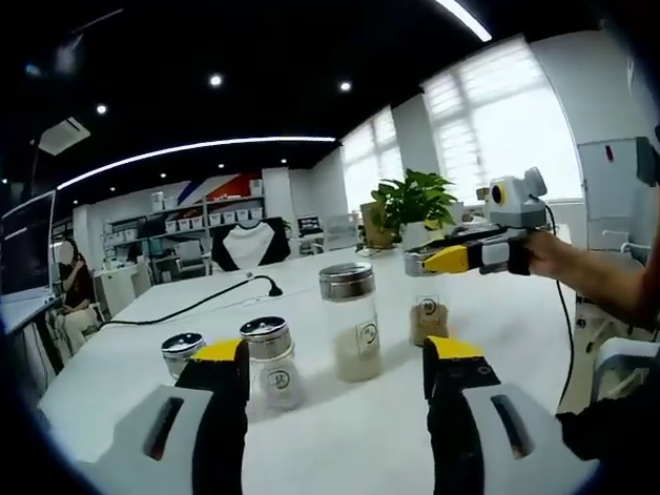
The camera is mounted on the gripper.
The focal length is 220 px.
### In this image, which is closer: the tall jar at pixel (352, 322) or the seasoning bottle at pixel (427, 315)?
the tall jar

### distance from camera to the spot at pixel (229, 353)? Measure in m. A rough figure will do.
0.09 m

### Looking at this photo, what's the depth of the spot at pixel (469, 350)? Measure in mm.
82 mm

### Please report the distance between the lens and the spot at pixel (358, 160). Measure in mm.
3960 mm

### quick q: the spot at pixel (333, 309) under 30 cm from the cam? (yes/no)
yes

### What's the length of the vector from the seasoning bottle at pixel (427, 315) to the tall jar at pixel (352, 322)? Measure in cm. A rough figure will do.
10 cm

